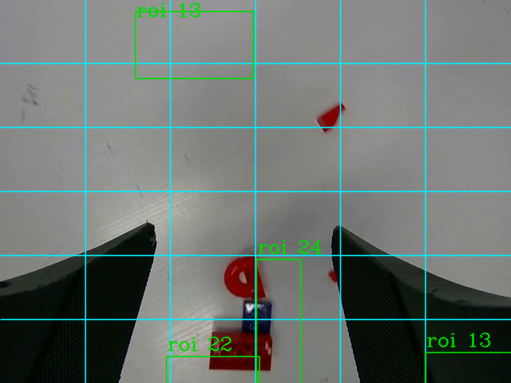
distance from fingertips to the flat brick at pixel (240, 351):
22.7cm
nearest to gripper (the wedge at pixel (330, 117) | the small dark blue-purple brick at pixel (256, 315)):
the small dark blue-purple brick
